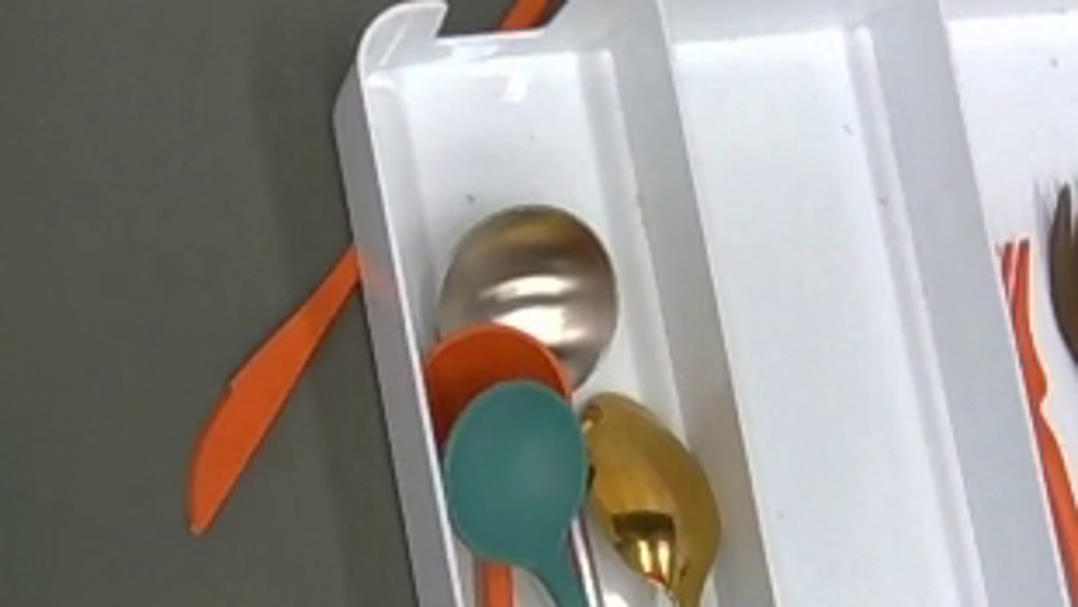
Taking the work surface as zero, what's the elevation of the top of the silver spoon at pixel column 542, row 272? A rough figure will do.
approximately 3 cm
